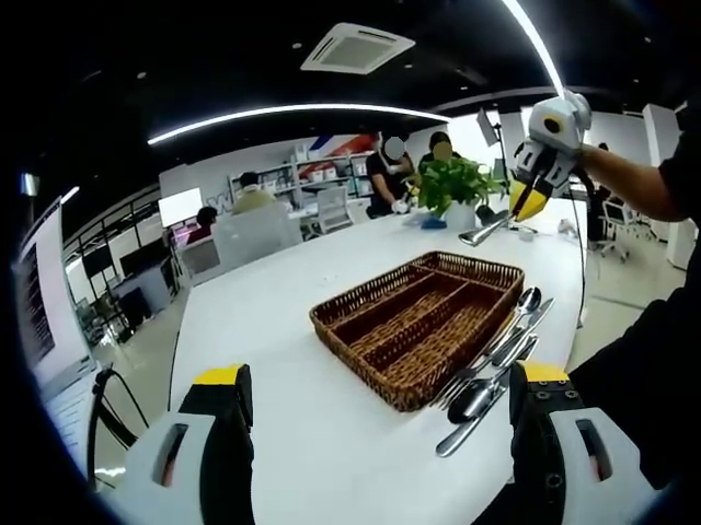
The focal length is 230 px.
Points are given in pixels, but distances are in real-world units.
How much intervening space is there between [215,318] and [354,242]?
1.940ft

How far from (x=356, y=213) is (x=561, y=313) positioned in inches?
107.81

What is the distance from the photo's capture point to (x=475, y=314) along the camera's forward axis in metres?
0.37

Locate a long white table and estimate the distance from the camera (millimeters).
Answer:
(274, 318), 464 millimeters

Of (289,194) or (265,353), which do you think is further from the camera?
(289,194)

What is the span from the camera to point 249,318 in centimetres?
47.9

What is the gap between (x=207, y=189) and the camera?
3.26 meters

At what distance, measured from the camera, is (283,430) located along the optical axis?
217 mm

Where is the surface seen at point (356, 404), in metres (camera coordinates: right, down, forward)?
(-0.018, 0.169, 0.253)

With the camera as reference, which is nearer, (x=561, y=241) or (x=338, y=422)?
(x=338, y=422)

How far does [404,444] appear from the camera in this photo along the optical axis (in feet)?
0.63

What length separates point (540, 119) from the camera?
17.7 cm

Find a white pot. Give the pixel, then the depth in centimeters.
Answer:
(458, 216), 84.7 centimeters

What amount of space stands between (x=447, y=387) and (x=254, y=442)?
0.25 metres

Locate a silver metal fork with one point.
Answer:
(482, 232)

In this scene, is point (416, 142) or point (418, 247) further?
point (416, 142)

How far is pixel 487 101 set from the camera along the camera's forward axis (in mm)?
3492

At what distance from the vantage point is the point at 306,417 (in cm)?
23.6

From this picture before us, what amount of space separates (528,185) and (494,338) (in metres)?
0.23

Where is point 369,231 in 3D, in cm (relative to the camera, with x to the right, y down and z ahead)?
(-0.4, -17.2, 105.8)

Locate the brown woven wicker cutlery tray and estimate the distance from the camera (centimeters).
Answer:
(421, 323), 34.0 centimeters
